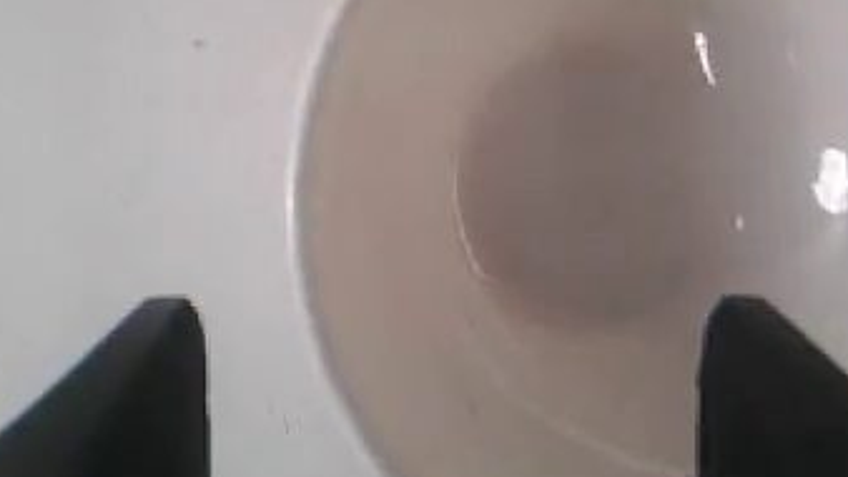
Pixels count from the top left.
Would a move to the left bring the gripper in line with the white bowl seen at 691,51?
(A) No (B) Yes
(A)
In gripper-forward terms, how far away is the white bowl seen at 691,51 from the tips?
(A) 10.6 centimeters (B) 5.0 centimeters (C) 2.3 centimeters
(A)
